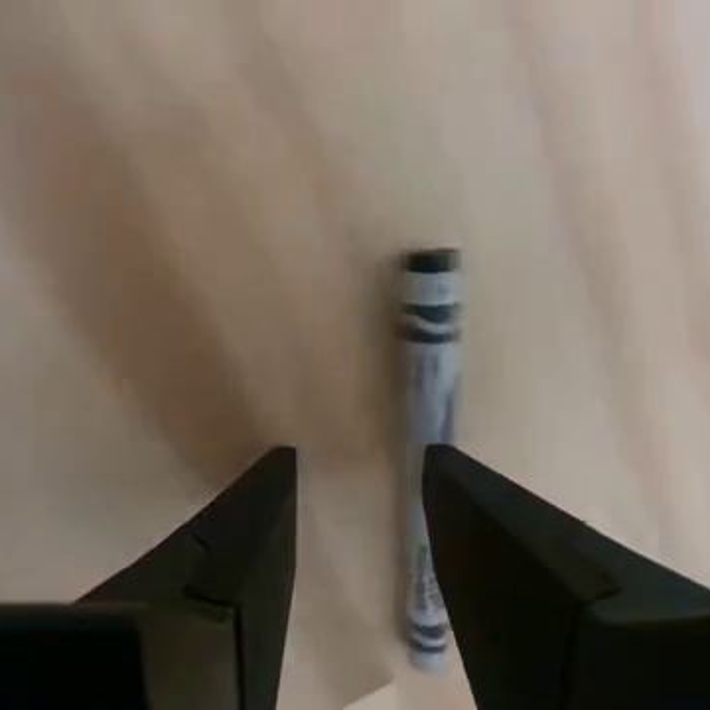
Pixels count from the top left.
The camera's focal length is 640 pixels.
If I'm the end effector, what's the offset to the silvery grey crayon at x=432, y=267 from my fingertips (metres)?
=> right 0.011 m, up 0.031 m and forward 0.015 m
